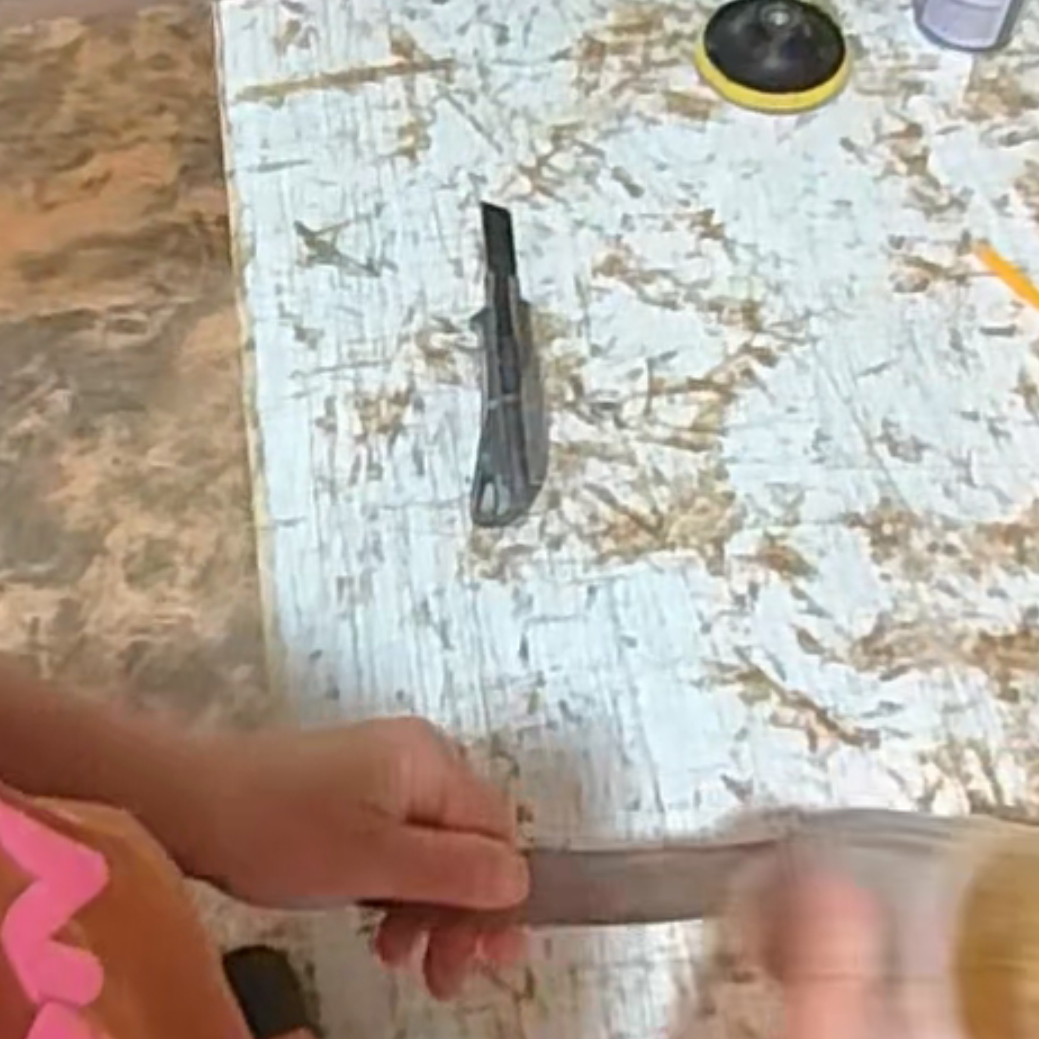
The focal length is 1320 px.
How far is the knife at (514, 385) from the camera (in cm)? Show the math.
Edge pixels: (510, 212), (497, 529)
Physical size across the view ≈ 15.6 cm
Size in the image = √((510 − 497)² + (529 − 212)²) = 317 px
Distance = focal length × physical size ÷ size in the image = 1320 × 15.6 ÷ 317 = 65.0 cm
